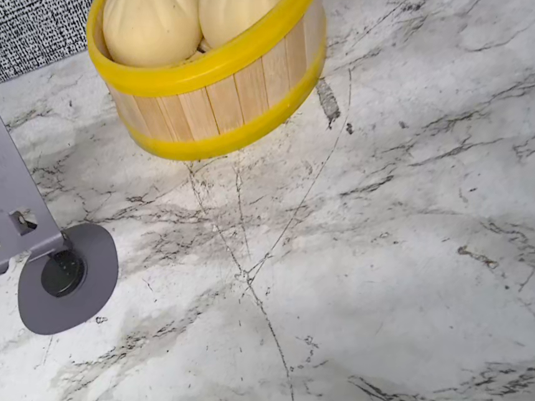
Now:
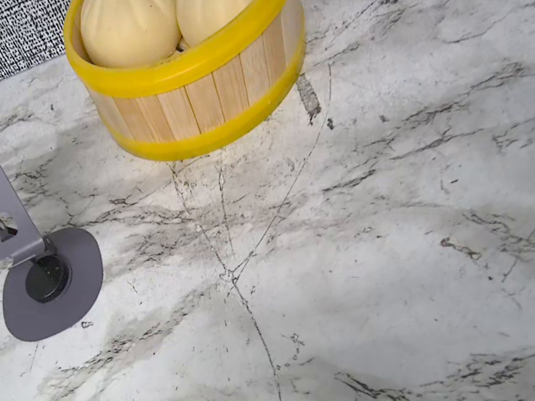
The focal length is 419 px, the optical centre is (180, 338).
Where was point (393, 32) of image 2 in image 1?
[415, 38]
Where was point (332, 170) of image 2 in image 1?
[350, 175]
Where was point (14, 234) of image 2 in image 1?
[33, 228]
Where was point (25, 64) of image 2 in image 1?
[44, 60]
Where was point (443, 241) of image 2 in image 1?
[460, 249]
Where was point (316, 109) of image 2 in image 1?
[336, 113]
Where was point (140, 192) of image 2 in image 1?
[157, 190]
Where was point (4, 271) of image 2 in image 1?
[20, 264]
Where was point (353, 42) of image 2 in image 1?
[374, 47]
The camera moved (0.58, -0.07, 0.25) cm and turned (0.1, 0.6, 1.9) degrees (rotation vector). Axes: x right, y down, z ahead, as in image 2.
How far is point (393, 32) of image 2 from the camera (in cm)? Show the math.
In image 1: (415, 38)
Lens distortion: small, but non-square pixels can throw off triangulation
Depth ~ 28.2 cm
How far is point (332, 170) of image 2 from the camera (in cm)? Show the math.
In image 1: (350, 175)
Lens distortion: small, but non-square pixels can throw off triangulation
Depth ~ 25.8 cm
